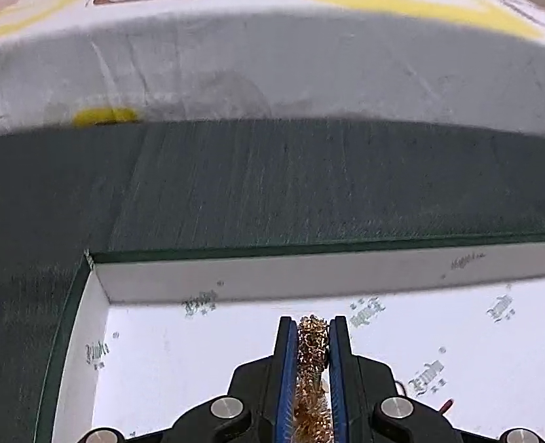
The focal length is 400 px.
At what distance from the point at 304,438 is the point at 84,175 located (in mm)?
248

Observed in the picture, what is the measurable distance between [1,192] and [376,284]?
28.0 centimetres

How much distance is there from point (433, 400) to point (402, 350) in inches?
1.06

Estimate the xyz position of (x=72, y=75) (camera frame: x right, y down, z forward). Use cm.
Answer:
(-20.1, -14.4, 34.8)

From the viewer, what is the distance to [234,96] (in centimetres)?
35.0

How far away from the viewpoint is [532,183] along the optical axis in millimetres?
282

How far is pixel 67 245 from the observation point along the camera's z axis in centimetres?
21.9

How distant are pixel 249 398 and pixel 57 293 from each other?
154 mm

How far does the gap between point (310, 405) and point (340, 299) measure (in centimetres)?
6.1

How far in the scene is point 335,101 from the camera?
34.8cm

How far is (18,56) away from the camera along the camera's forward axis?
34.1cm

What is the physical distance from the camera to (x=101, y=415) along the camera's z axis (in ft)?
0.47

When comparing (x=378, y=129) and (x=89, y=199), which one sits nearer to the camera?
(x=89, y=199)

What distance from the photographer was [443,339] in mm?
167

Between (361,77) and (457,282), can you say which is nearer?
(457,282)

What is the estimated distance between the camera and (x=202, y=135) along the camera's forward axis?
326 mm

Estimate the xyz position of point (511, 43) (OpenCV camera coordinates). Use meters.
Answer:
(0.221, -0.172, 0.307)

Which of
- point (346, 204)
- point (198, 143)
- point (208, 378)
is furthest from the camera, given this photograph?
point (198, 143)

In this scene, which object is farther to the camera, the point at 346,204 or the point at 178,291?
the point at 346,204

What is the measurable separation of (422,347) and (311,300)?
0.06 m

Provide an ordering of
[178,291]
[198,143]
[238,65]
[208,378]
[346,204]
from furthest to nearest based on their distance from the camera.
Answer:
[238,65], [198,143], [346,204], [178,291], [208,378]

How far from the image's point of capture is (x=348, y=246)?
0.17 metres

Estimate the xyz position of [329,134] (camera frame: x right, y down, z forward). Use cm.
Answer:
(4.6, -7.1, 32.3)
